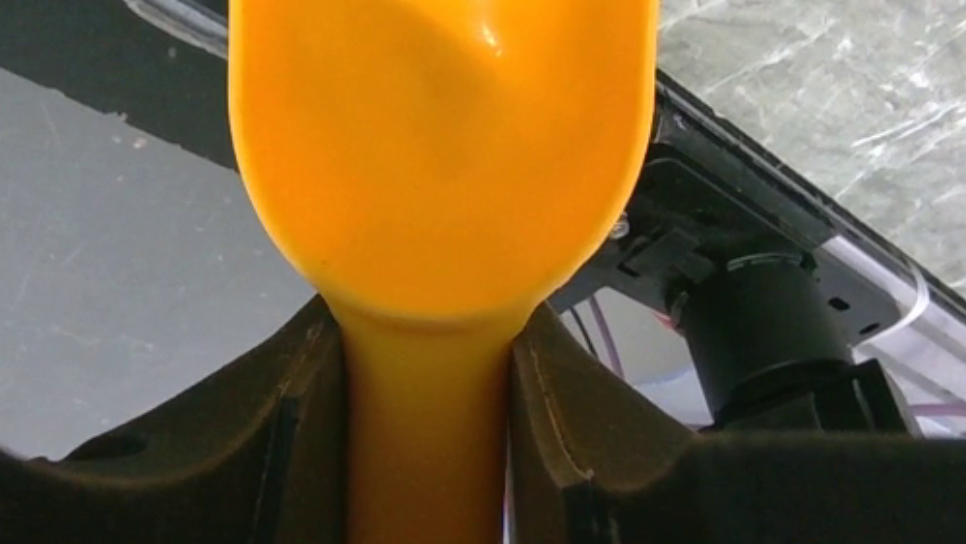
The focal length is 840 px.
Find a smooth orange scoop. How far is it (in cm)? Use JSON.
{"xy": [448, 8], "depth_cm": 10.6}
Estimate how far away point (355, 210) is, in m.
0.110
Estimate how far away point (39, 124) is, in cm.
28.4
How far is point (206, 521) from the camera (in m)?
0.054
